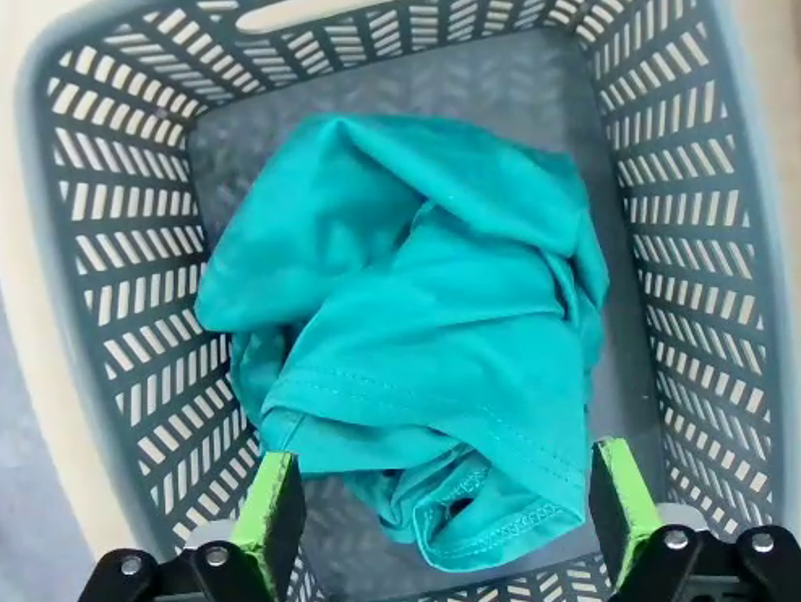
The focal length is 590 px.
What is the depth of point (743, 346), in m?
0.199
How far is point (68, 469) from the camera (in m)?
0.294
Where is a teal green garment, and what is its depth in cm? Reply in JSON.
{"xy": [406, 279], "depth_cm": 23.3}
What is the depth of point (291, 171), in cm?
24.6
